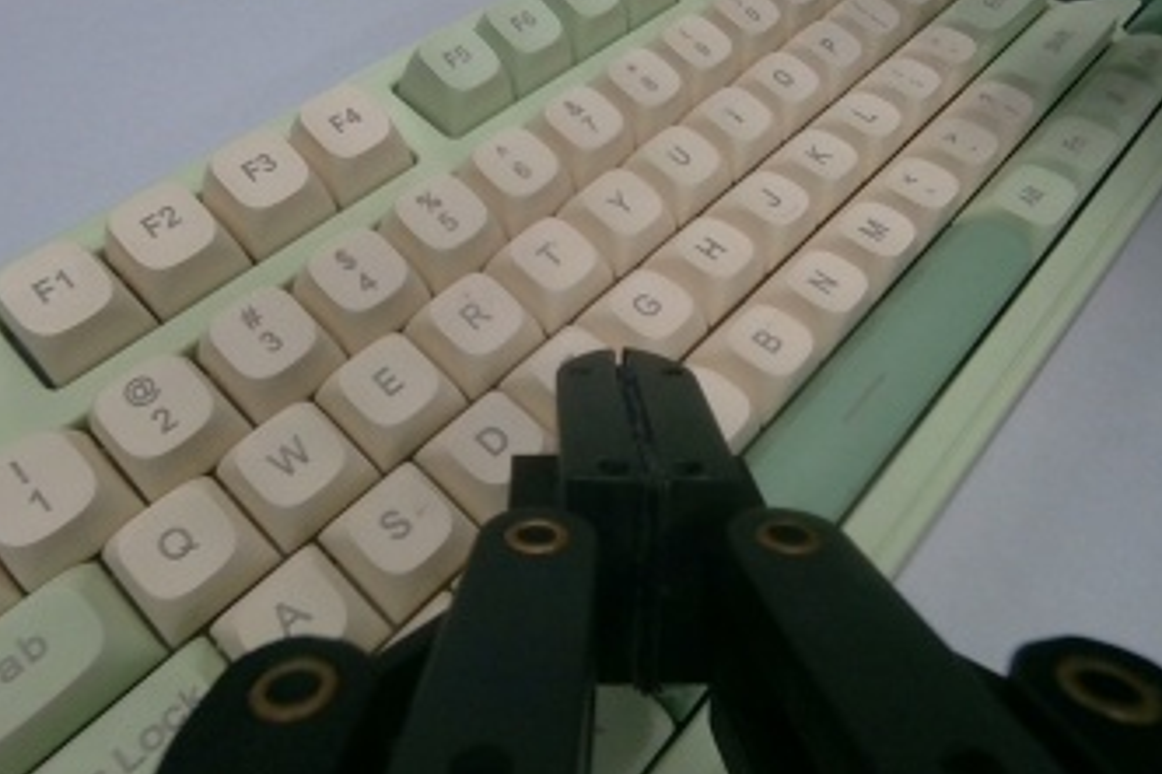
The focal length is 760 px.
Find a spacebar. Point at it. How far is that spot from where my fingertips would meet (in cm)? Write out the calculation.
Where the fingertips would meet: pixel (604, 422), depth ≈ 11.4 cm
Spacebar: pixel (820, 450), depth ≈ 12.3 cm
Ahead = object depth - fingertip depth = 12.3 - 11.4 = 0.9 cm
Right of the fingertips ≈ 3.6 cm
Down from the fingertips ≈ 0.5 cm
Total distance = sqrt(ahead^2 + right^2 + down^2) = sqrt(0.9^2 + 3.6^2 + 0.5^2) = 3.7 cm
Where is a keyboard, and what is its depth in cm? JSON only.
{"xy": [789, 169], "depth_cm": 15.6}
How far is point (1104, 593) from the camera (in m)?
0.14
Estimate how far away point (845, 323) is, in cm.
13.7
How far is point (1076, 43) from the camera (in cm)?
18.7
